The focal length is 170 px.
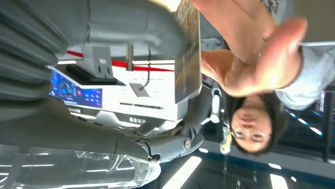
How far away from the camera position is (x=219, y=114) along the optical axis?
80.06 inches

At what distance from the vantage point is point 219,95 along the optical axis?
1970 mm
